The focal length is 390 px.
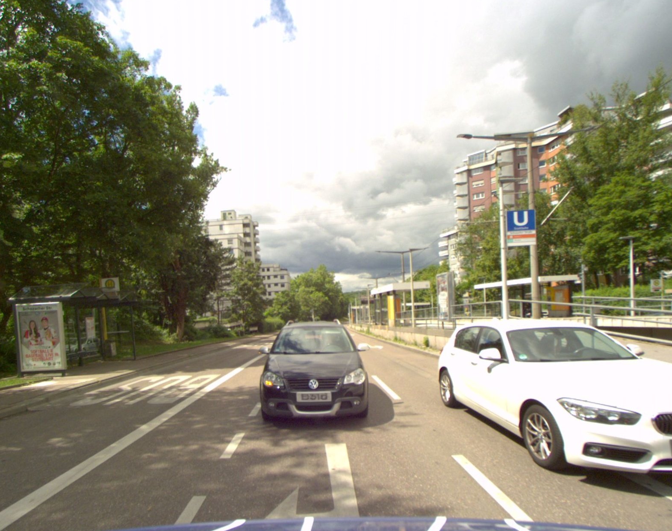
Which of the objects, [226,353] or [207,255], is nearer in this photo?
[226,353]

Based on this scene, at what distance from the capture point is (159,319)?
1558 inches

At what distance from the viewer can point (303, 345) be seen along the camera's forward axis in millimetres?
8130

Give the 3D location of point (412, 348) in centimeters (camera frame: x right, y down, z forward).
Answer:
(350, 397, 1819)

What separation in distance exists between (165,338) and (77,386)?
20.3 metres

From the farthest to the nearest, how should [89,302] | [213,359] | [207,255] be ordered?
[207,255]
[213,359]
[89,302]

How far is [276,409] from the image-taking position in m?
5.00

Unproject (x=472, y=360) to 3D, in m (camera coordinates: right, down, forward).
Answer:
(2.01, 1.45, 5.85)

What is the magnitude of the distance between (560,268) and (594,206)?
9.37m

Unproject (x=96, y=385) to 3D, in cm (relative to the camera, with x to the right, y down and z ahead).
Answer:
(-622, 308, 935)

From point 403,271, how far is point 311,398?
1762 inches

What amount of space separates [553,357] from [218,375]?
31.0ft

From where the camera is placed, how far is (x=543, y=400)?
376cm

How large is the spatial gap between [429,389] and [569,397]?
201 inches

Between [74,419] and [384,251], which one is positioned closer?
[74,419]

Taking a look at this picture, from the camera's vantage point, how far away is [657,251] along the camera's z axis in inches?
1667

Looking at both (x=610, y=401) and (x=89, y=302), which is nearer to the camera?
(x=610, y=401)

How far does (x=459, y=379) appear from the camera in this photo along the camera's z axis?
224 inches

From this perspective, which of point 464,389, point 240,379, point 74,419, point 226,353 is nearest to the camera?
point 464,389

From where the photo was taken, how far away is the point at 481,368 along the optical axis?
4.73 meters

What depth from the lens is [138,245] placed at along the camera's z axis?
573 inches

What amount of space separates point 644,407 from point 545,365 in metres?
2.27

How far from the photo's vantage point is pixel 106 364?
14783 mm
